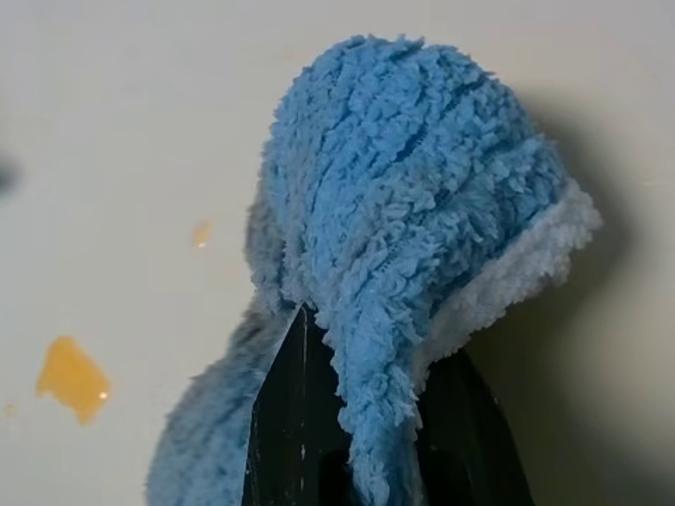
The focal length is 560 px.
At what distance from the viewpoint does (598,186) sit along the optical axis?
11.7 centimetres

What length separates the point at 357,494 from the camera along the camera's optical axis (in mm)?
73

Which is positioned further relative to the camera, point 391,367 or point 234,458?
point 234,458

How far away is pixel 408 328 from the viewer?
8.0 cm

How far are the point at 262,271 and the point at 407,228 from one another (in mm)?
51

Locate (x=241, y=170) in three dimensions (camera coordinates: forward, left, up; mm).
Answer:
(186, 32, 28)

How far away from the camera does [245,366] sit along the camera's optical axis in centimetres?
12.3

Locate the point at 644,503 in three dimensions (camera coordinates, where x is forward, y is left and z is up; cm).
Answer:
(9.7, -5.4, -4.4)

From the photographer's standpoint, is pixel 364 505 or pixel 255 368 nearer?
pixel 364 505

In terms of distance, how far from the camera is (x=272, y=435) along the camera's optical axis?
0.265ft

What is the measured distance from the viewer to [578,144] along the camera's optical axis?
0.122 m

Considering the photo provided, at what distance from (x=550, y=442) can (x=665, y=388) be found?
23 mm

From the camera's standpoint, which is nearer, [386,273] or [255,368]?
[386,273]

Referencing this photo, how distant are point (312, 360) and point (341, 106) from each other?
0.047m

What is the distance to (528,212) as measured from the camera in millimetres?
90

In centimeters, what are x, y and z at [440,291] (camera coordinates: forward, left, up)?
(8.6, -1.6, -0.6)

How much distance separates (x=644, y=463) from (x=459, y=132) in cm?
6.7

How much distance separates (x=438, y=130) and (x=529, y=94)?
0.051m

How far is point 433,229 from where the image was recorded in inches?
3.34

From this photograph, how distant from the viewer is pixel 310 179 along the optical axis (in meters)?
0.103

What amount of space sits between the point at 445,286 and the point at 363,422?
25 mm
